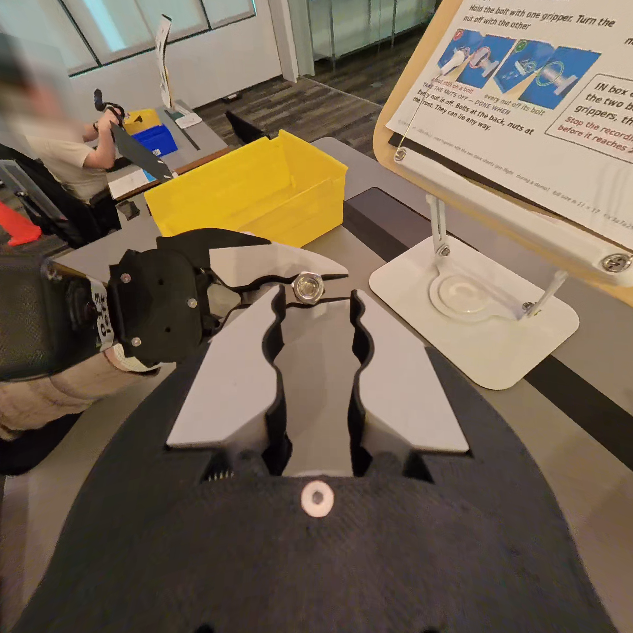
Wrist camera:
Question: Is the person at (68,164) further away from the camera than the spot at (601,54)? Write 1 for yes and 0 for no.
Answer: 1

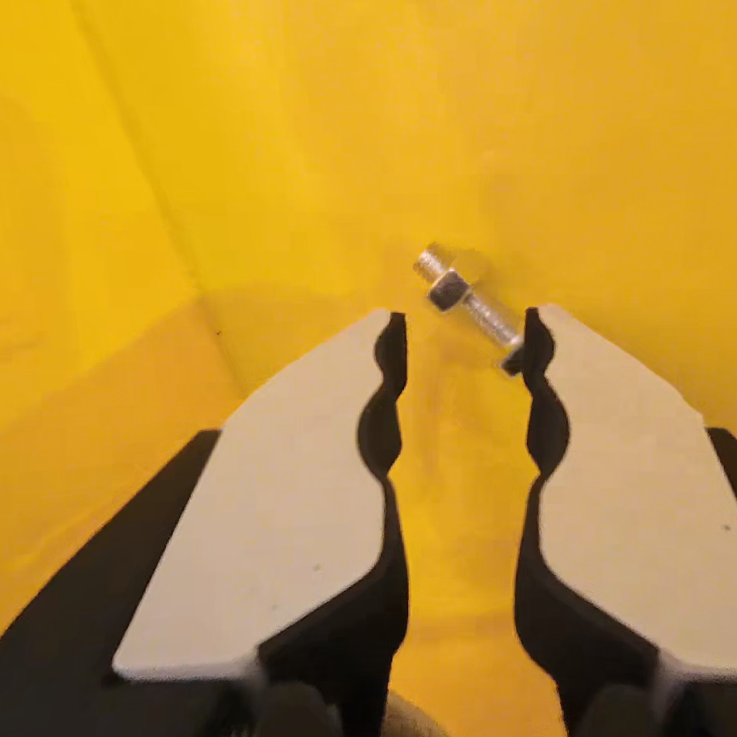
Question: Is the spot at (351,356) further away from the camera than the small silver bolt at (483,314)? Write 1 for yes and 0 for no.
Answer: 0

